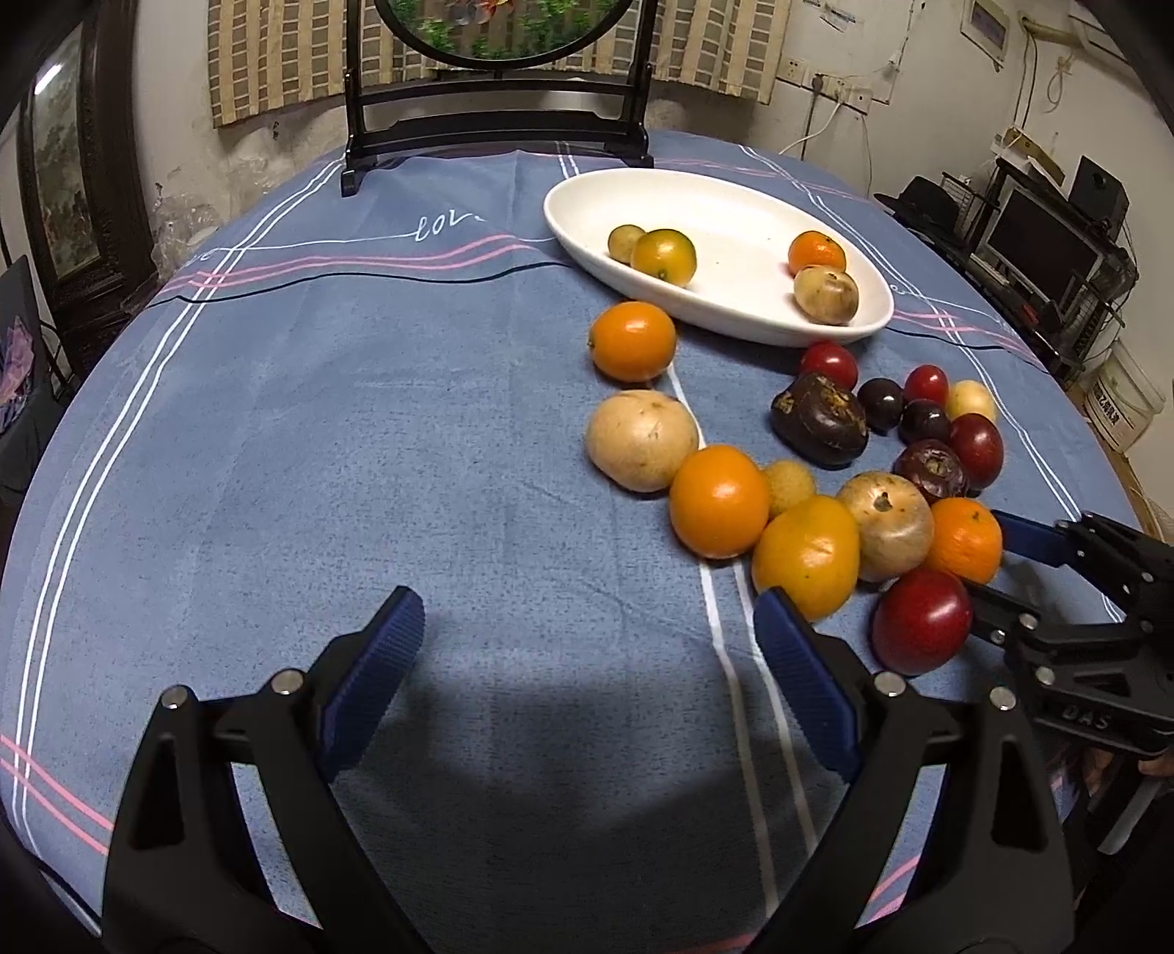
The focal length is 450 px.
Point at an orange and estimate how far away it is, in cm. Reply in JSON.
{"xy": [719, 494], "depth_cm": 13.5}
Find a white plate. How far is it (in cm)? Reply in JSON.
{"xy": [739, 230], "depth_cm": 33.5}
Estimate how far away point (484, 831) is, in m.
0.089
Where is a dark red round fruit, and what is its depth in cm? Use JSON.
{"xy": [923, 614], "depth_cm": 11.4}
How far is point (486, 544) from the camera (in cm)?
14.8
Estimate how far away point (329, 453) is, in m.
0.164
